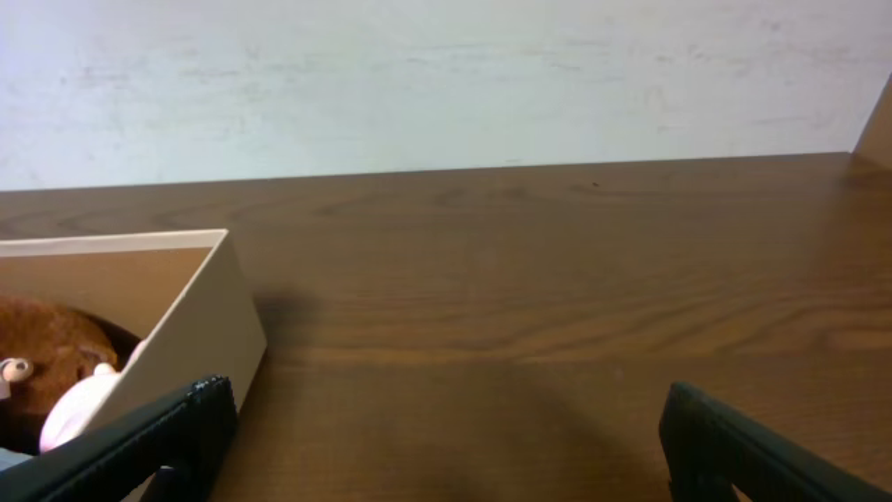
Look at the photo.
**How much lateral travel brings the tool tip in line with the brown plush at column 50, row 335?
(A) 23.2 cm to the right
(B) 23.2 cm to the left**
(B)

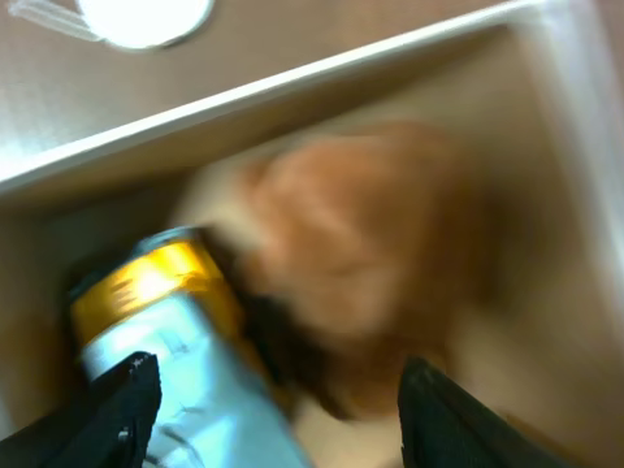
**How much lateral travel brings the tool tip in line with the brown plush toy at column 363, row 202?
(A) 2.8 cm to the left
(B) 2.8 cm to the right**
(B)

